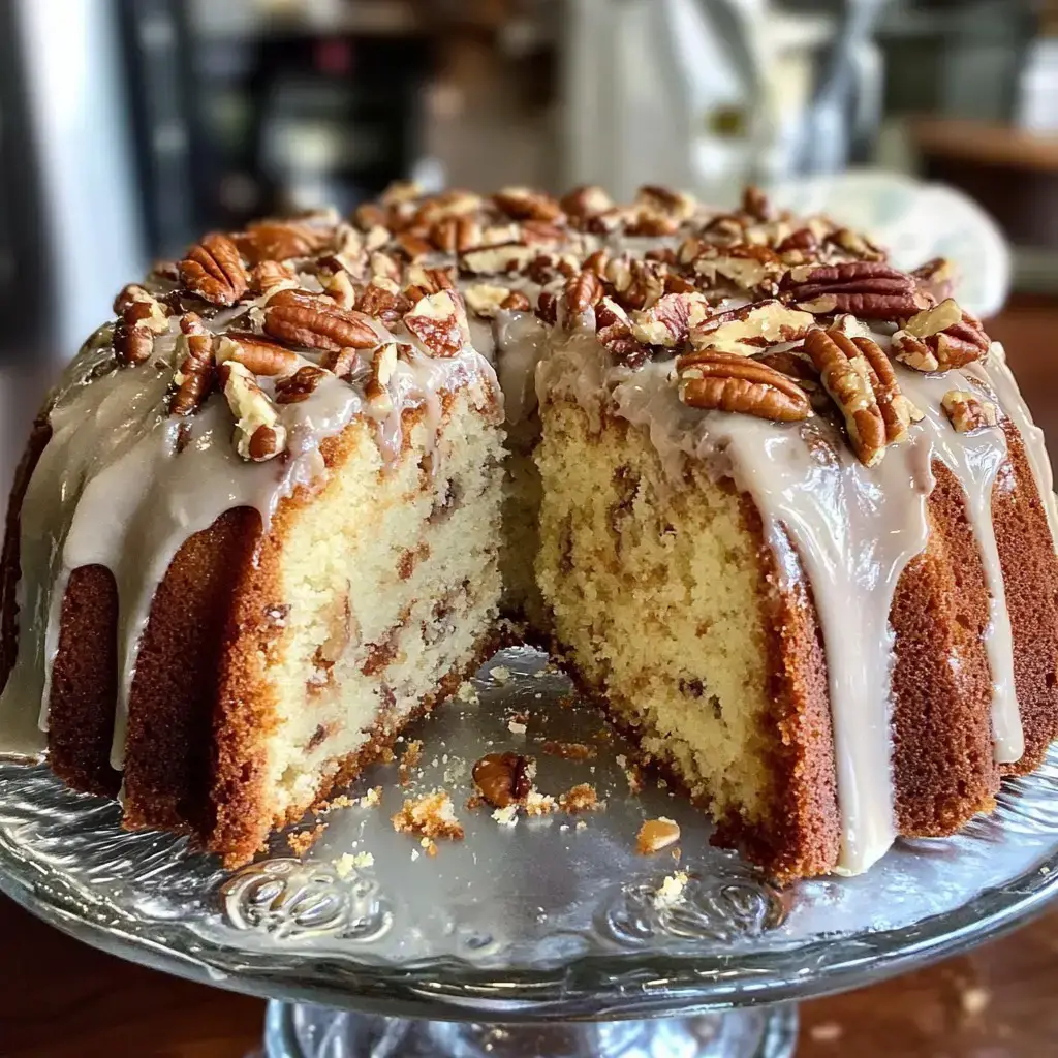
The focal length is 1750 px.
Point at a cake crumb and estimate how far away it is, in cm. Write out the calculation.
Pixel: (430, 817)
Endpoints: (395, 814), (458, 820)
Size in the image = sqrt((458 - 395)^2 + (820 - 814)^2) = 63 px
Physical size ≈ 1.4 cm
Distance = focal length * physical size / size in the image = 1750 * 1.4 / 63 = 38.9 cm
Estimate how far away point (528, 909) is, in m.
0.353
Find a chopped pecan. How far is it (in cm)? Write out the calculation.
Pixel: (853, 290)
Endpoints: (780, 283), (924, 298)
Size in the image = sqrt((924 - 780)^2 + (298 - 283)^2) = 145 px
Physical size ≈ 3.4 cm
Distance = focal length * physical size / size in the image = 1750 * 3.4 / 145 = 41.0 cm
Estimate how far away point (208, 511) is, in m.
0.367
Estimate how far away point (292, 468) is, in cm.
36.8
